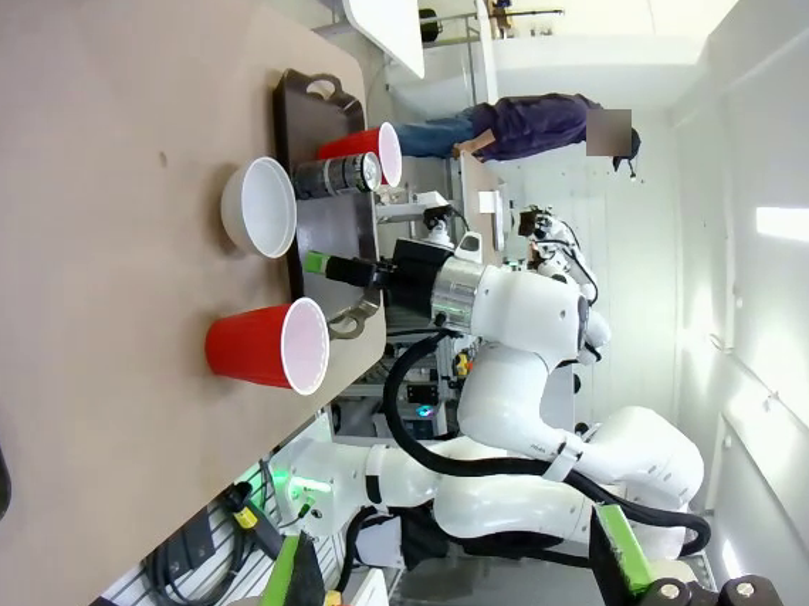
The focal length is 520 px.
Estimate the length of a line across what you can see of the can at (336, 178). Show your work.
Actual span ≈ 4.9 cm
Edges: (334, 157), (339, 194)
Span in pixels = sqrt((339 - 334)^2 + (194 - 157)^2) = 37 px
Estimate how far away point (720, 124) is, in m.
3.18
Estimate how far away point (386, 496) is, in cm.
85.9
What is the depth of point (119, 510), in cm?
37.5
